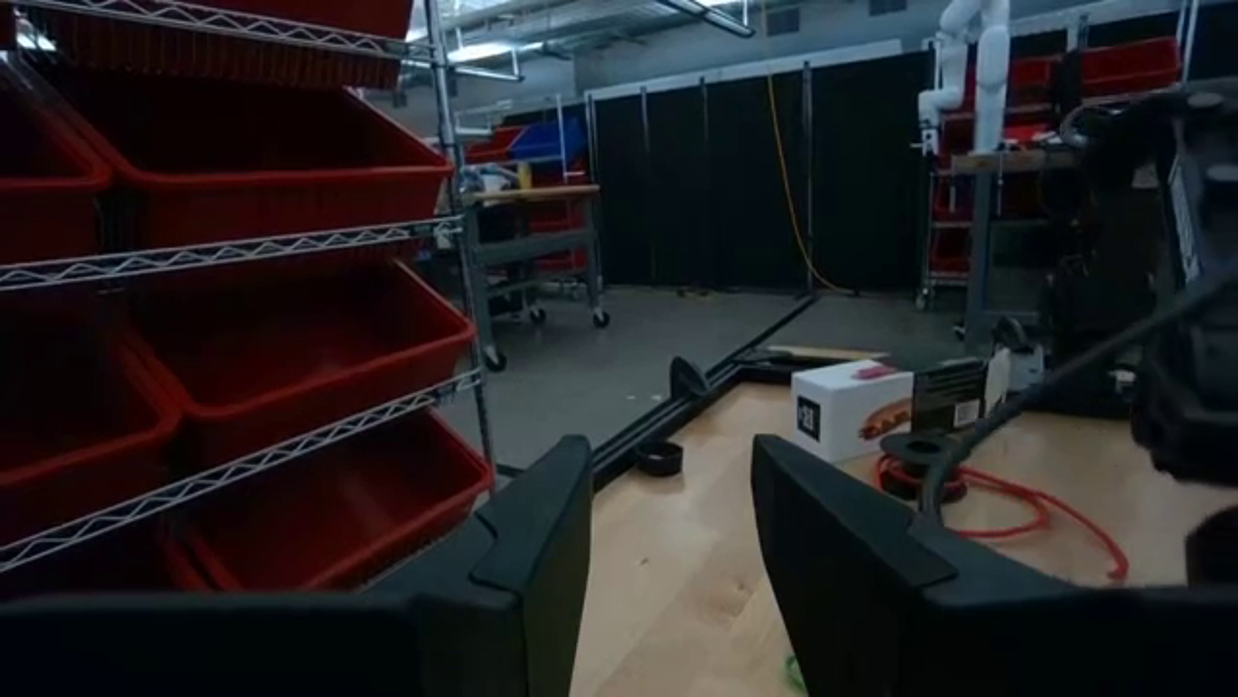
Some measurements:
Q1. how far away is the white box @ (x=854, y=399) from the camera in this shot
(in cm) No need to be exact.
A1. 55cm

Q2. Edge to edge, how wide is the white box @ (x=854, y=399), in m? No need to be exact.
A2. 0.11m

